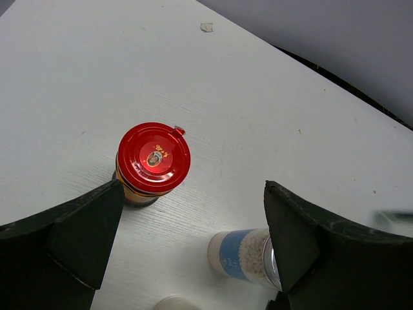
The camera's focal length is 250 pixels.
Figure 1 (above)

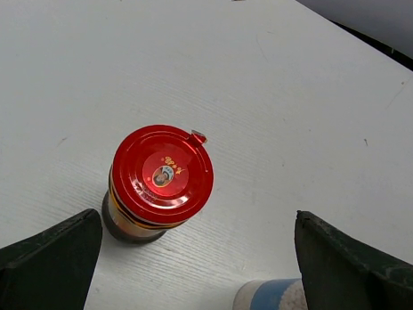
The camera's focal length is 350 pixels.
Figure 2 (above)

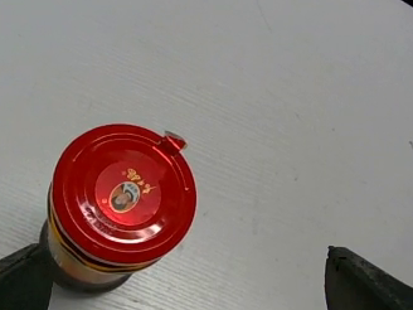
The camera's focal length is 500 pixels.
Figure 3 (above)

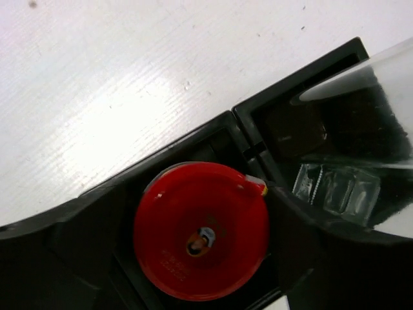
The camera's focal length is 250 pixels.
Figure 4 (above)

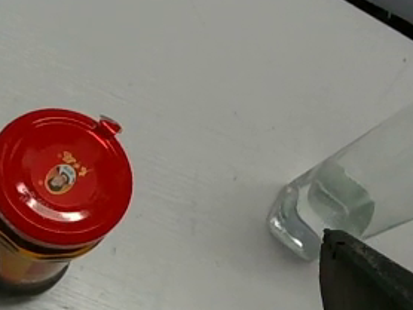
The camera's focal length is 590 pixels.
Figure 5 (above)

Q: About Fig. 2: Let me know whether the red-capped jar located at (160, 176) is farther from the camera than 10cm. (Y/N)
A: Y.
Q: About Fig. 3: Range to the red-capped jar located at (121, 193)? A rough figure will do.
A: 22cm or so.
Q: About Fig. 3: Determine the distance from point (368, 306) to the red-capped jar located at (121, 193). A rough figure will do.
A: roughly 13cm
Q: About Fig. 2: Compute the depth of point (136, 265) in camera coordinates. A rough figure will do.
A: Estimated at 32cm.
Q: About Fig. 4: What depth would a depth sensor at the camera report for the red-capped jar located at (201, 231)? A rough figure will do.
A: The red-capped jar located at (201, 231) sits about 12cm away.
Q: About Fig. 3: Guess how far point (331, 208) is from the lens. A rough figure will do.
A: The depth is 42cm.
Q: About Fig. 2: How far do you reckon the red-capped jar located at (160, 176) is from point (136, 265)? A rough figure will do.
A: Around 14cm.
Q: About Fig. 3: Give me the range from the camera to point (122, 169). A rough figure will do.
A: 22cm.
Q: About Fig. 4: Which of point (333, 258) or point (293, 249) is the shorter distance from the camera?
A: That's point (333, 258).
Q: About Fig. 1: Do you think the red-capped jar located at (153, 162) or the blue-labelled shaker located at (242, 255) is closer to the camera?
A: That's the red-capped jar.
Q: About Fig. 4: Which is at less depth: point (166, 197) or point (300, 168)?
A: Looks like point (166, 197).
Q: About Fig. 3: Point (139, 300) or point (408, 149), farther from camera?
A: It's point (408, 149).
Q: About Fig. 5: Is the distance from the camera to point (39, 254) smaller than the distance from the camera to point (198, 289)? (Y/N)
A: Y.
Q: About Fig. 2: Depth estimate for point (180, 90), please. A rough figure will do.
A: 41cm or so.
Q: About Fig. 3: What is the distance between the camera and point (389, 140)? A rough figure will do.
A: I'd estimate 47cm.
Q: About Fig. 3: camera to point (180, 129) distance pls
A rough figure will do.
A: 40cm.
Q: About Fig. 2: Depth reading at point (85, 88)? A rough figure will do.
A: Somewhere near 37cm.
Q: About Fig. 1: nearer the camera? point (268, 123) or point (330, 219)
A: The nearer one is point (330, 219).
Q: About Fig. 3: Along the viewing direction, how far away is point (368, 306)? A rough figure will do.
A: I'd say 11cm.
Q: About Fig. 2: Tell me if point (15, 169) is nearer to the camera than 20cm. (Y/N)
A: N.
